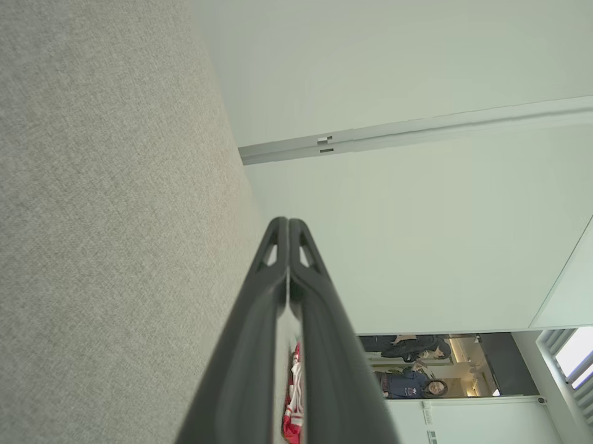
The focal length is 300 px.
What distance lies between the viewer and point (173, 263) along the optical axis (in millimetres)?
211

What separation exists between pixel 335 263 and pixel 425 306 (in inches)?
16.05

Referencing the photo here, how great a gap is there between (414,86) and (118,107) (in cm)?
64.3

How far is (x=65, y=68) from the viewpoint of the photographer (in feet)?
0.44

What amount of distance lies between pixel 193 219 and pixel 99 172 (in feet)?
0.30

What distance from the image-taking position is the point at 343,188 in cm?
81.3

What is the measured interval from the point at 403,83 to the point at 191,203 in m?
0.58

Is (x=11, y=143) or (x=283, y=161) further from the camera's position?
(x=283, y=161)

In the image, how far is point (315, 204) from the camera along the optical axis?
0.85 metres

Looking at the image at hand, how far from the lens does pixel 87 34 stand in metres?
0.15

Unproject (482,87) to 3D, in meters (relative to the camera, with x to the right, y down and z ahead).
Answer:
(0.402, -0.291, 0.657)

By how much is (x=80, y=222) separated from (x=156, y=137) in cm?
8.4

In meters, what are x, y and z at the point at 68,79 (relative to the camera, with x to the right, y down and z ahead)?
(-0.114, -0.072, 0.137)

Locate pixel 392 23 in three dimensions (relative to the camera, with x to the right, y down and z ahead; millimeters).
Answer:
(184, -380, 567)

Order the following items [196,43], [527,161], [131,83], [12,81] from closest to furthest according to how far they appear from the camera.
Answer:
[12,81] < [131,83] < [196,43] < [527,161]

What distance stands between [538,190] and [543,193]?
0.82 inches

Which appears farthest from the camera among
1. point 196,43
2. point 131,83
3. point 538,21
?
point 538,21

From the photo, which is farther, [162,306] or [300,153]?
[300,153]

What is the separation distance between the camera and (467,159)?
2.517ft

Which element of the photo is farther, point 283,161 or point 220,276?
point 283,161

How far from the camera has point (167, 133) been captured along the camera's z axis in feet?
0.70

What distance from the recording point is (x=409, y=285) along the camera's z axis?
3.496 feet

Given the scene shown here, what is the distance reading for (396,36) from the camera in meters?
0.58
